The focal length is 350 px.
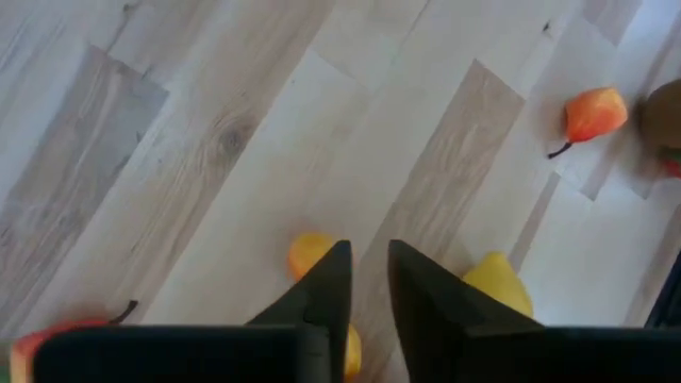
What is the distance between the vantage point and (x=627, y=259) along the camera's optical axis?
0.255 m

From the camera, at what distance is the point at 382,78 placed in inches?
7.78

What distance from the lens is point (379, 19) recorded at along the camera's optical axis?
0.640 ft

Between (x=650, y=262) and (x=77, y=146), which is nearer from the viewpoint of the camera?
(x=77, y=146)

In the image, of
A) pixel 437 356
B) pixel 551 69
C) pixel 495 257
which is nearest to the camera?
pixel 437 356

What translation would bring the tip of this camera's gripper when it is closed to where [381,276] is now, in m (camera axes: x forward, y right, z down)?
(0.095, 0.013, 0.029)

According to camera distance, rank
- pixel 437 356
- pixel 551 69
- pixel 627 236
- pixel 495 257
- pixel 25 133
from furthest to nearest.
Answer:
1. pixel 627 236
2. pixel 551 69
3. pixel 495 257
4. pixel 25 133
5. pixel 437 356

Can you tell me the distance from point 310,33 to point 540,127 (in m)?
0.160

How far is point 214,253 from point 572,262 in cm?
23.9

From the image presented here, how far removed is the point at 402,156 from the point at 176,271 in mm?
138

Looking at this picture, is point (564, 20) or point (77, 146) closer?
point (77, 146)

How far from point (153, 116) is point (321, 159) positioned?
0.087m

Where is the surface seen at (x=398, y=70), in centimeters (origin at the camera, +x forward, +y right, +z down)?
(20.0, 3.2, -7.2)

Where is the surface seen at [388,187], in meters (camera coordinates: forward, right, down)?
(0.203, 0.027, -0.004)

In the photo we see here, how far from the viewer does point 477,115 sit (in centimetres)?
21.5

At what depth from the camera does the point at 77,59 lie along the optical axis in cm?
15.9

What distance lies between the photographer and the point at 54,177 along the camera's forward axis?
0.160 meters

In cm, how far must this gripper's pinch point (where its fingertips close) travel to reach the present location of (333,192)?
8.8

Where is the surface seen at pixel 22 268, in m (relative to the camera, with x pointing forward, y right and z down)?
(0.158, -0.149, 0.034)

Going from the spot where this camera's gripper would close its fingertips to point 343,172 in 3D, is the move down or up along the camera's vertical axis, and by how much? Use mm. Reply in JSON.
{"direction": "up", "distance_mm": 31}

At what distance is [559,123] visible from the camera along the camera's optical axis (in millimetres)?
232

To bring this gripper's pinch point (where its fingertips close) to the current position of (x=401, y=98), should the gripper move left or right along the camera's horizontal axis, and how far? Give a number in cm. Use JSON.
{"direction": "right", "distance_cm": 2.4}

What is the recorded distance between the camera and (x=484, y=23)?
212 millimetres

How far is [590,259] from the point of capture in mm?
246

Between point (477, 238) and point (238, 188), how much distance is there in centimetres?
14.9

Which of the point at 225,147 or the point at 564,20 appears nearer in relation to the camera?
the point at 225,147

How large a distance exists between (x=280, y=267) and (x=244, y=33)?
0.125m
